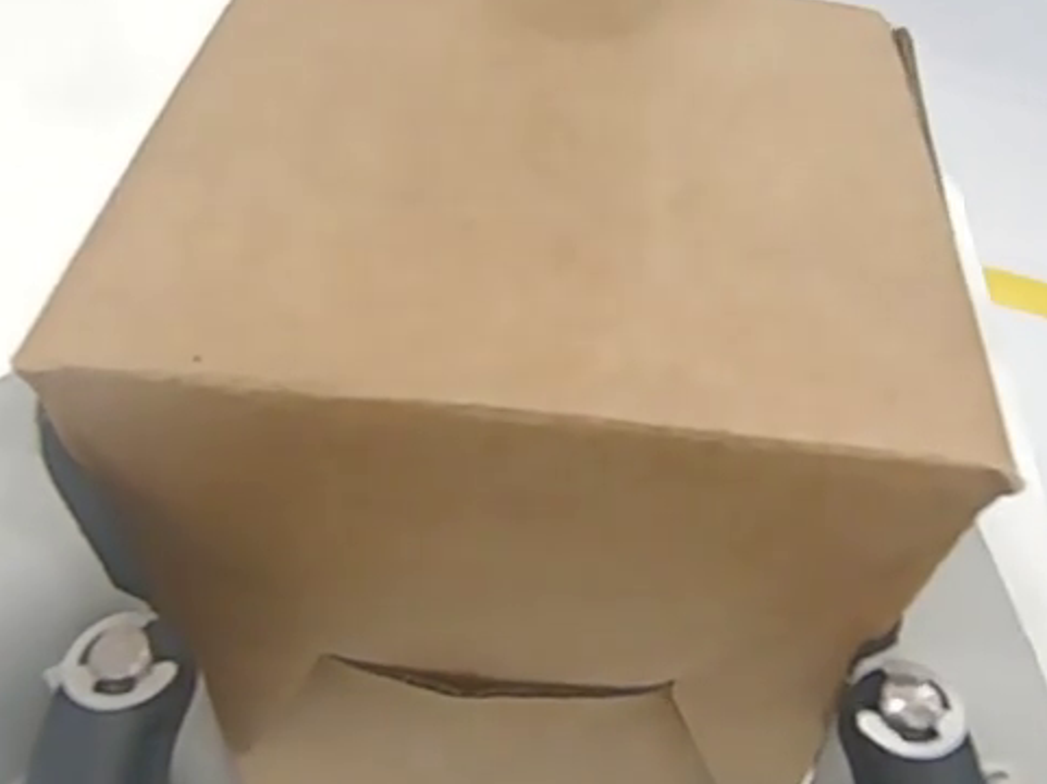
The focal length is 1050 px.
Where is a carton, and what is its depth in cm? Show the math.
Pixel: (519, 301)
Edge pixels: (28, 333), (1015, 462)
Size in pixels = √((1015 − 28)² + (462 − 333)²) = 995 px
Real size ≈ 8.1 cm
Depth = focal length × real size / size in pixels = 1050 × 8.1 / 995 = 8.5 cm
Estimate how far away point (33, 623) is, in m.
0.089
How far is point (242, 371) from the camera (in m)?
0.082
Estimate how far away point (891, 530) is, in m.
0.089
